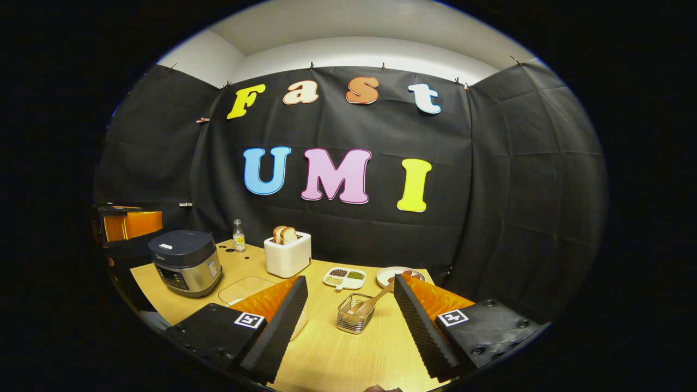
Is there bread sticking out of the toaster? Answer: Yes, there is.
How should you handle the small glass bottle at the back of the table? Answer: Grip it gently and keep it upright.
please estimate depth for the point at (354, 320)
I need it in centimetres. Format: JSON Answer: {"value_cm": 32.2}
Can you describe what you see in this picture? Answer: Through a fisheye view, my two gripper fingers reach toward a wooden table holding a rice cooker, a bottle, a white toaster with bread, a divided dish, a plate and a wire basket, with colorful letters spelling 'Fast UMI' on a black curtain behind.
